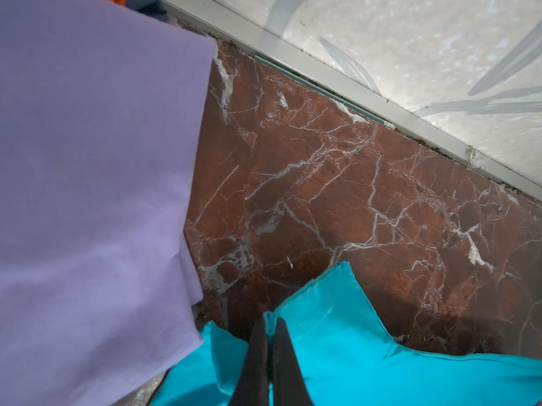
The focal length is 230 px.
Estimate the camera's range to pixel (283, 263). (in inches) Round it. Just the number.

9

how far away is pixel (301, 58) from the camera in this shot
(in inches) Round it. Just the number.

9

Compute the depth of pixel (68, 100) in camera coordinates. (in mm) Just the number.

92

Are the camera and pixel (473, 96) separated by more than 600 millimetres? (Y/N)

N

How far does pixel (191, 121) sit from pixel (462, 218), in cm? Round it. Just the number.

35

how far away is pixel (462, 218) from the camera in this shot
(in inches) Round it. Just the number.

12

